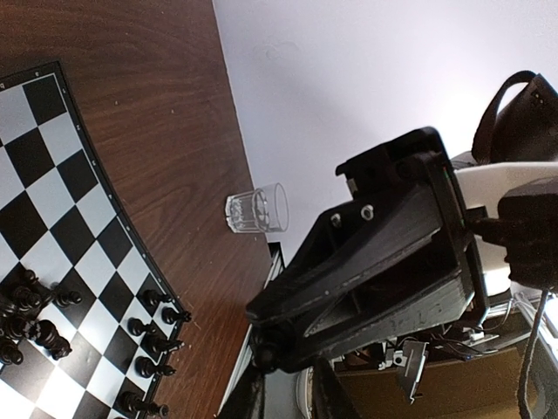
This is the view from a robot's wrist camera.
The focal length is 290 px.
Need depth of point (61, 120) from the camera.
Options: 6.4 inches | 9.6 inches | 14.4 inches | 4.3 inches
6.4 inches
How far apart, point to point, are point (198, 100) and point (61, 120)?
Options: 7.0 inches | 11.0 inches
11.0 inches
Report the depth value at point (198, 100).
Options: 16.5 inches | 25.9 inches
16.5 inches
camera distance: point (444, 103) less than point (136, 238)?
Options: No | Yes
No
